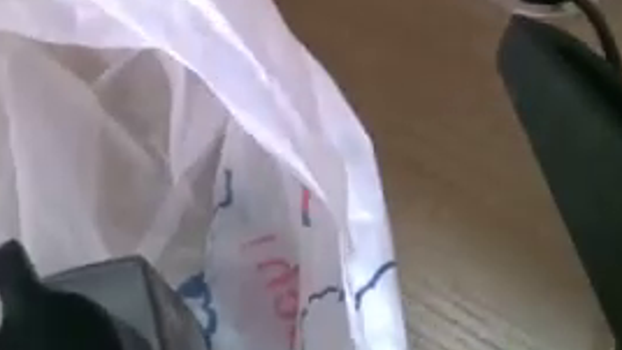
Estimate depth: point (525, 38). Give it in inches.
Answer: 4.8
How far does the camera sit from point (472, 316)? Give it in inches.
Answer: 11.5
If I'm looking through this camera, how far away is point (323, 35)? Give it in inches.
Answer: 13.2
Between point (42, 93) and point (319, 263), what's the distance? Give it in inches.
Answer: 5.8
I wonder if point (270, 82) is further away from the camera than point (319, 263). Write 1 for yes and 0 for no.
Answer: 0
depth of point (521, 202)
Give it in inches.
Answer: 12.1
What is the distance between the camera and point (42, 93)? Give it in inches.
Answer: 12.3
